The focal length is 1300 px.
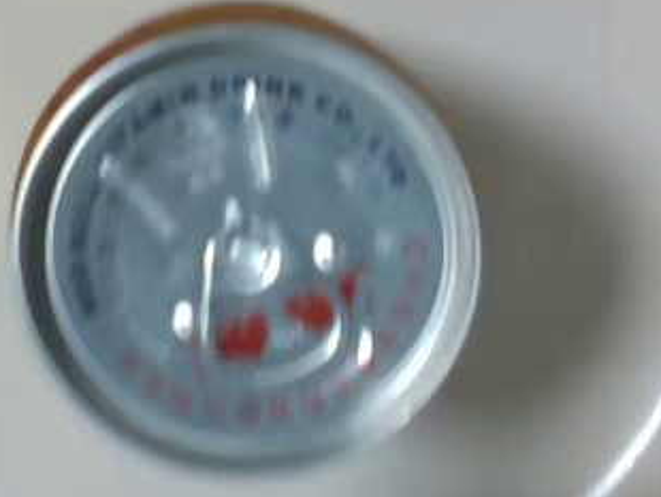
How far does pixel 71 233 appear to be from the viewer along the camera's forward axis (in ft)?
0.544

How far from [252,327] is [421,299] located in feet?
0.073

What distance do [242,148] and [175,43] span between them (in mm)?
15

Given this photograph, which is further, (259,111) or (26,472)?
(26,472)

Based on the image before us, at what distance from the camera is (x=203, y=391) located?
171 mm

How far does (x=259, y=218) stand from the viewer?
16.8cm

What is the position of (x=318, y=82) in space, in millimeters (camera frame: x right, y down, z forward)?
(-2, -21, 166)

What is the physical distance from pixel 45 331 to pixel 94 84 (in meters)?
0.033

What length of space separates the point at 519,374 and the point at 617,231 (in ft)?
0.112

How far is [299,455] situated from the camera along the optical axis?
6.77 inches

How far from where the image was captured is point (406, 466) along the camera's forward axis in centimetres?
26.6

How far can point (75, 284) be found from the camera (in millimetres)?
167

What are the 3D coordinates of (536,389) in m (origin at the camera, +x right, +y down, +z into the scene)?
(0.042, 0.029, 0.265)

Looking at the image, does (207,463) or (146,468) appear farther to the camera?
(146,468)

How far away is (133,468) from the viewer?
0.861ft

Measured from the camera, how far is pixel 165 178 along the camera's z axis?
0.166 m

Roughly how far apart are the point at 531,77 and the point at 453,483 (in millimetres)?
83

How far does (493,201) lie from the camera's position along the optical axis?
0.259 m

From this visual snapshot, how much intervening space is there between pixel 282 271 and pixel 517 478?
0.115m

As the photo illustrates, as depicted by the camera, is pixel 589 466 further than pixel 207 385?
Yes

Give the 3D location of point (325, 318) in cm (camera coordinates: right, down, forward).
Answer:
(-0.1, 0.9, 17.1)
